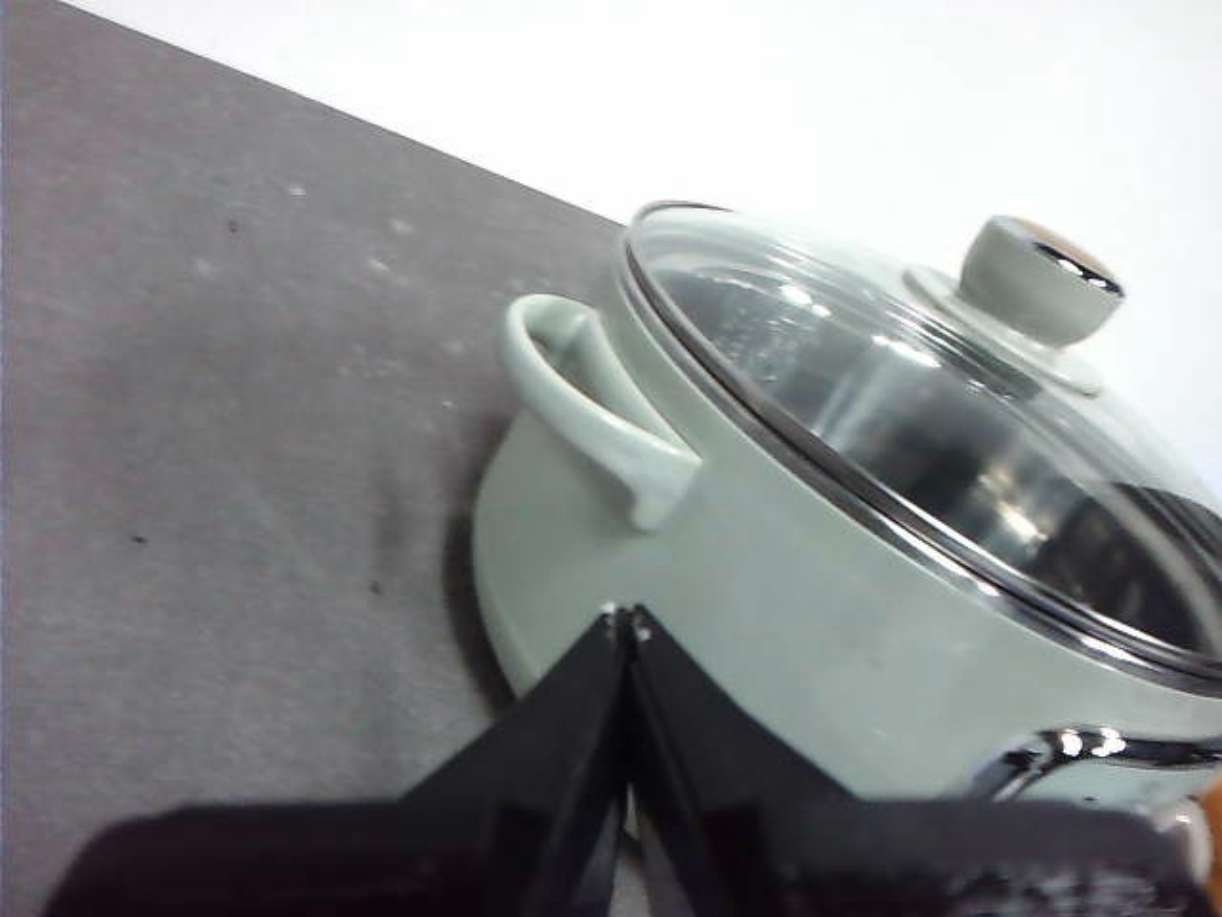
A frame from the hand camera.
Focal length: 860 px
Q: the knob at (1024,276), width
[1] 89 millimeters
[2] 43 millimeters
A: [2]
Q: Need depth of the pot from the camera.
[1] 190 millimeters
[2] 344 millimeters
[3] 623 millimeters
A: [1]
